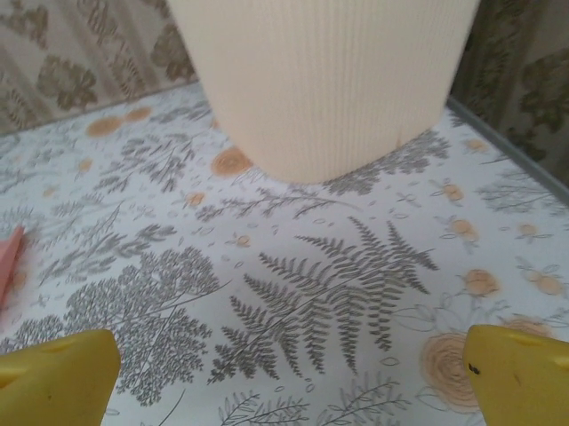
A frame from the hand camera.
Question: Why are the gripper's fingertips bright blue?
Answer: The gripper's fingertips are not blue; they are yellow.

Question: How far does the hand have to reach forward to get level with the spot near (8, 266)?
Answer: around 6.0 inches

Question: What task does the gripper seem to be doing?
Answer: Possibly approaching a cream-colored ribbed object

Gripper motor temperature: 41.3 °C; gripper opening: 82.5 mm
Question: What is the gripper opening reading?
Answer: The gripper opening reading is 82.5 mm.

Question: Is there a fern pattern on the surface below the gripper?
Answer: Yes, gray fern leaves are printed on the surface.

